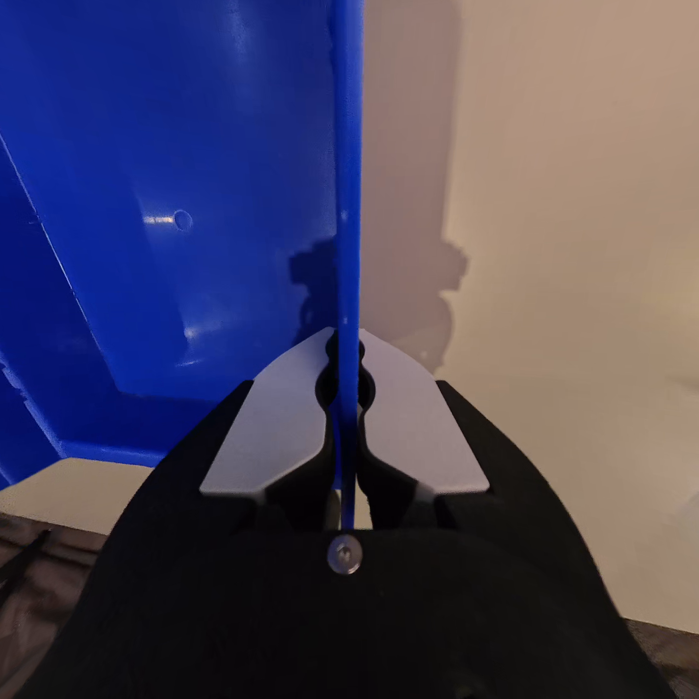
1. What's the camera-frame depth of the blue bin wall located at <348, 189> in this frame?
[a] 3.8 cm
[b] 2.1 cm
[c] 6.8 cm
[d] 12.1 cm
c
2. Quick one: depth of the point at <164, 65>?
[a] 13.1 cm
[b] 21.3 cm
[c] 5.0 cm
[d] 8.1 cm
a
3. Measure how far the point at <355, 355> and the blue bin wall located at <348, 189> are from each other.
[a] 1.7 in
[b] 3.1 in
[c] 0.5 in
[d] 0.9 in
a
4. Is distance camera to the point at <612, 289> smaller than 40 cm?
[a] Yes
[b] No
a
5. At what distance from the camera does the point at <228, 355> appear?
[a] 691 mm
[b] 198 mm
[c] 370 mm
b
